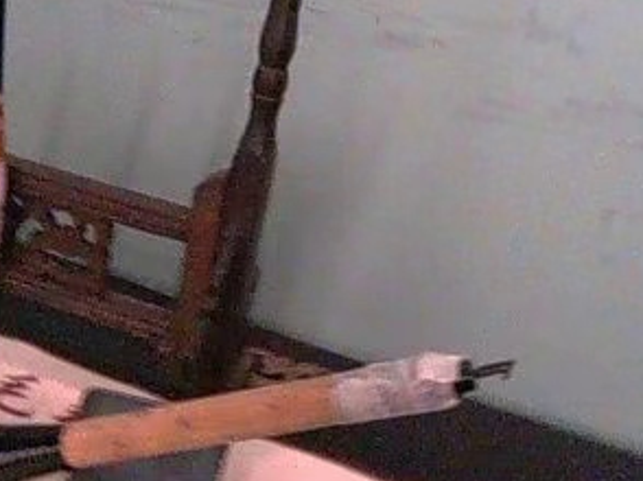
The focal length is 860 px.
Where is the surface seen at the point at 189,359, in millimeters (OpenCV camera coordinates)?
(-50, 45, 326)

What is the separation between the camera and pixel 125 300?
1.143 ft

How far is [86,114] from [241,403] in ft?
0.909

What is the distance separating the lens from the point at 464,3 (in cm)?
37.9

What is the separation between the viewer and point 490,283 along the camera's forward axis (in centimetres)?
42.5

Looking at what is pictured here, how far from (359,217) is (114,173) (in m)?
0.138

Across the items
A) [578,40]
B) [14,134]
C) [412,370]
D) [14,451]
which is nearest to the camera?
[412,370]

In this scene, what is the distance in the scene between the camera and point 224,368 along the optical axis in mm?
345

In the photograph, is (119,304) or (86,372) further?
(86,372)

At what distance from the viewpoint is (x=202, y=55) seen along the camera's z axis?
0.426m

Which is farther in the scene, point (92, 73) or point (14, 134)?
point (14, 134)

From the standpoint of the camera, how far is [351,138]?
41.9 centimetres

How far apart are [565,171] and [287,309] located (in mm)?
163

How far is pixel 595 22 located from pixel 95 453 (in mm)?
268

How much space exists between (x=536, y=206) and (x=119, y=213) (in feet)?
0.634

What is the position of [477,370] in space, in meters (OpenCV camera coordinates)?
(0.039, 0.033, 0.215)

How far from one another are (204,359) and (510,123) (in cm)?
17.6

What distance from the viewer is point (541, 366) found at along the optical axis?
1.422 ft

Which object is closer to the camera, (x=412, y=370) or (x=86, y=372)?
(x=412, y=370)

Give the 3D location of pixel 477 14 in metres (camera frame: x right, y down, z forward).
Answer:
(0.068, -0.099, 0.380)

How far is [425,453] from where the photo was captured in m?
0.395

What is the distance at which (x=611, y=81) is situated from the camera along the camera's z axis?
0.374 metres

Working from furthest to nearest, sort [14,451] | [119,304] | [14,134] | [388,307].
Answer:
[14,134] → [388,307] → [119,304] → [14,451]
